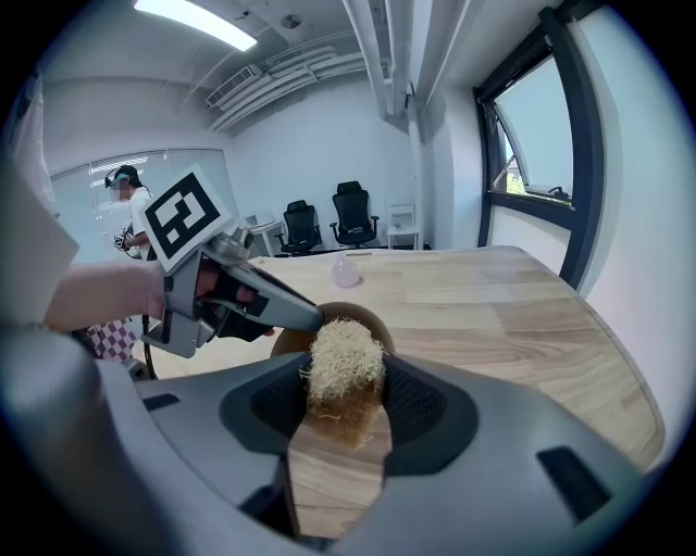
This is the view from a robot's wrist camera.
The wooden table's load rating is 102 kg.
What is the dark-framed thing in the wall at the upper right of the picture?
A window
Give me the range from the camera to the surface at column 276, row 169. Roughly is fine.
2.3 metres
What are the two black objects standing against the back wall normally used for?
Sitting on
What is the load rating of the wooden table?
102 kg
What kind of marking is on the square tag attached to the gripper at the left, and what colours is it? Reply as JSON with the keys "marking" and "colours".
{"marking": "blocky square fiducial pattern", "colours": ["black", "white"]}
